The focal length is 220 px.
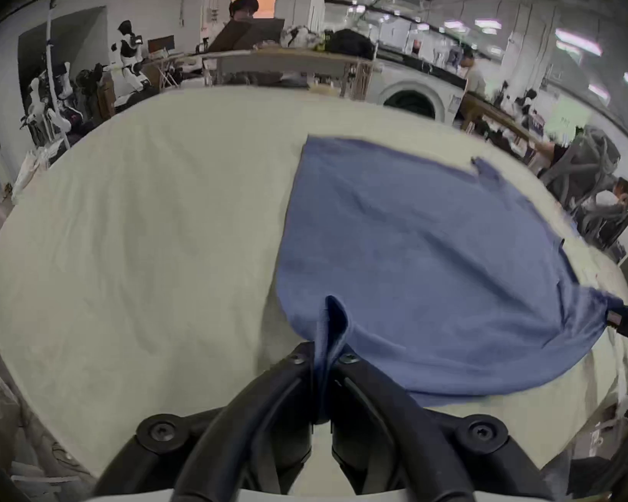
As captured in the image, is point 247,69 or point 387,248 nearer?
point 387,248

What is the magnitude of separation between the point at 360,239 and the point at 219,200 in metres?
0.181

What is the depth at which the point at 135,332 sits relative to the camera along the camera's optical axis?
0.490 feet

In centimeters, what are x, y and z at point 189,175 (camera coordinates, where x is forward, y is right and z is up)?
(28.3, -18.7, 11.3)

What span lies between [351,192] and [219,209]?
0.575 ft

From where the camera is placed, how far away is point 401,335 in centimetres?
16.4

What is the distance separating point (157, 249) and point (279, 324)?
15.9 centimetres

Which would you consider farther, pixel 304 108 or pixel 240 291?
pixel 304 108

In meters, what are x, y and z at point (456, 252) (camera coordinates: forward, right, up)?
(0.240, 0.181, -0.002)

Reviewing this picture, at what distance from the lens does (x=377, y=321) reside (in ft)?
0.582

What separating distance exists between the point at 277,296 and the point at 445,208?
290 millimetres

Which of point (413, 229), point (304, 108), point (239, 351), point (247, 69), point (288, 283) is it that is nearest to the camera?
point (239, 351)

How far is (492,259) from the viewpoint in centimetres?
22.5

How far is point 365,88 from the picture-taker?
962 mm

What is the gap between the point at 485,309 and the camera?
7.21 inches

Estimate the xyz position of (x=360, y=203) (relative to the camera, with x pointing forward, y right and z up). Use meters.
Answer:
(0.279, 0.062, 0.062)

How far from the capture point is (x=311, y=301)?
0.190m

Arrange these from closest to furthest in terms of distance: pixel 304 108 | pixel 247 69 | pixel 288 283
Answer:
pixel 288 283, pixel 304 108, pixel 247 69

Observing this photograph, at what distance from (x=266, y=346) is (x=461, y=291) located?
0.675 ft

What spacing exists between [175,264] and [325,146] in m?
0.308

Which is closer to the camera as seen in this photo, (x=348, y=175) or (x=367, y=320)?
(x=367, y=320)

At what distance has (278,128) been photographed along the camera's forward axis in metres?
0.427

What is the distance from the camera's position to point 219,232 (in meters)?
0.227
